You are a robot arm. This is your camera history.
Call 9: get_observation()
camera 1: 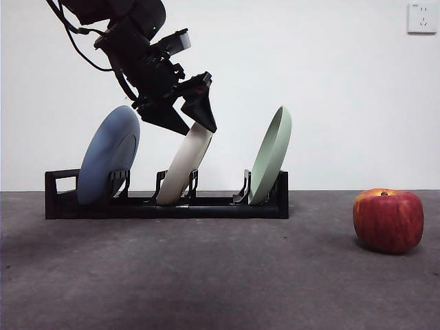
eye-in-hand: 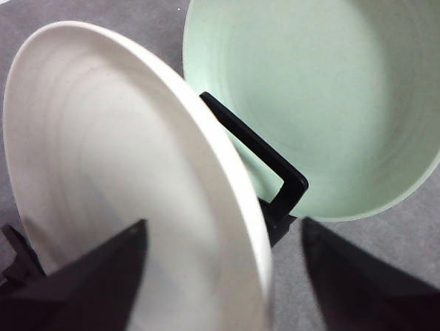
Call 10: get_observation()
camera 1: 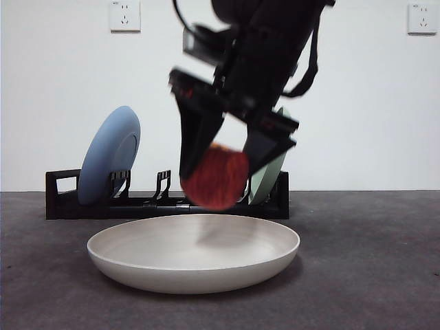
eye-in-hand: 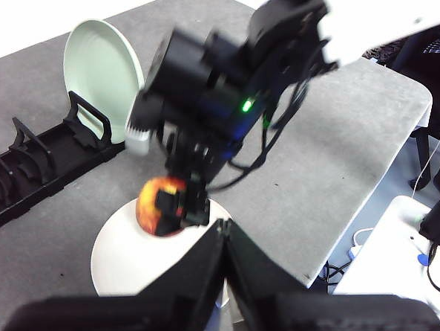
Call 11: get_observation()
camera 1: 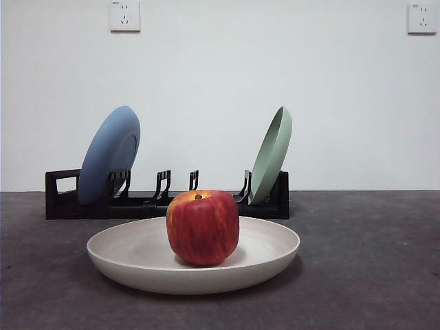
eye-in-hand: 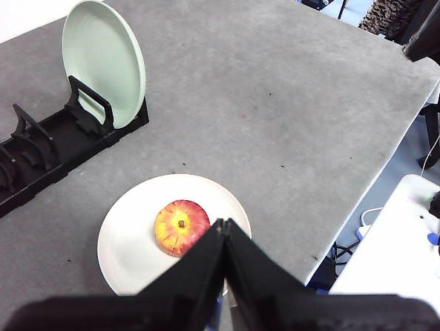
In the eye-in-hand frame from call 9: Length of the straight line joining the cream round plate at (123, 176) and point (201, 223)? ~6.0 centimetres.
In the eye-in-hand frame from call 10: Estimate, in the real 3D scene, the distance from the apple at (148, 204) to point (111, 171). ~22.9 centimetres.
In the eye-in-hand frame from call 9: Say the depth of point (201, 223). ~15.8 centimetres.
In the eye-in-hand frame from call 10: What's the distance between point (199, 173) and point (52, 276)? ~25.6 centimetres.
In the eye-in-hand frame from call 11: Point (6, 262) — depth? ~44.6 centimetres.
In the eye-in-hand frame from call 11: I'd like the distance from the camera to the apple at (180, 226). ~46.6 centimetres.
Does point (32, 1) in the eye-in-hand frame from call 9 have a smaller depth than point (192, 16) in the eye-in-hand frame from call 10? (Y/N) Y.
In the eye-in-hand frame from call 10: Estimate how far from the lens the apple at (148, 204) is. ~36.7 centimetres.
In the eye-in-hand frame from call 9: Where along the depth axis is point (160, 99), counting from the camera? ~13.1 centimetres.
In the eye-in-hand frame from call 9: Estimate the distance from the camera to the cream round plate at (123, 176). ~18.9 centimetres.
